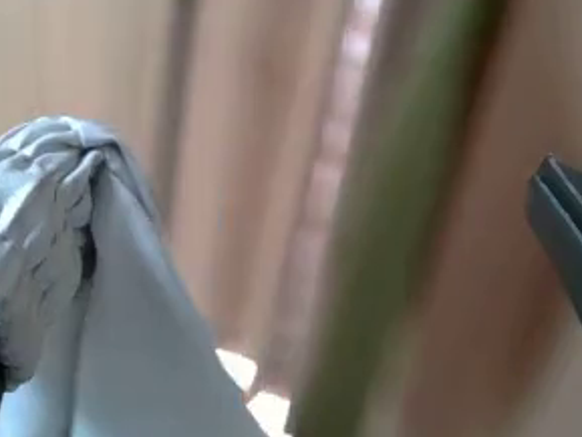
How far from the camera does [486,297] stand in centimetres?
86.4

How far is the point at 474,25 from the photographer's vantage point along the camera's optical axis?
72.9 cm

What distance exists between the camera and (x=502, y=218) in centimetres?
81.0

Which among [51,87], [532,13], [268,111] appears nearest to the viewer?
[532,13]

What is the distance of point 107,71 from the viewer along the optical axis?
45.13 inches

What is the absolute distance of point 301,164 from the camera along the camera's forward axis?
0.957 meters

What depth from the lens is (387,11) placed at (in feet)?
2.602

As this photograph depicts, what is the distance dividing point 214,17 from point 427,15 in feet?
1.191

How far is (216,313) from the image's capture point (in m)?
1.204

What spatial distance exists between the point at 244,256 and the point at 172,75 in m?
0.320

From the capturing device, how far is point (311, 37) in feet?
2.807

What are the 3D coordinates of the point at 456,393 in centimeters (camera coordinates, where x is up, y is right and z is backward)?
(-25.0, 23.4, -95.4)

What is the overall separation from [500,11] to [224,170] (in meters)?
0.488

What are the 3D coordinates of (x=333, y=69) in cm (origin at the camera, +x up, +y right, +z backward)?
(19.7, 5.5, -87.4)

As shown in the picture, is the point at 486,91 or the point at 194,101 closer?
the point at 486,91

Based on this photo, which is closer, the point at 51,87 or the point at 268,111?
the point at 268,111

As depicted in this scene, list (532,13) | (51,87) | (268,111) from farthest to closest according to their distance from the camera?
(51,87) > (268,111) > (532,13)

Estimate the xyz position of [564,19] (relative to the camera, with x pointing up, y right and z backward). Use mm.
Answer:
(204, 279, -685)

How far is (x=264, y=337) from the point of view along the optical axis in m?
1.160

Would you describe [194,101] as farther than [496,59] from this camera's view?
Yes

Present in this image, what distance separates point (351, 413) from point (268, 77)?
0.478m

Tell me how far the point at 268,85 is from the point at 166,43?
0.217 metres

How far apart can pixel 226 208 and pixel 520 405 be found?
51.7 cm
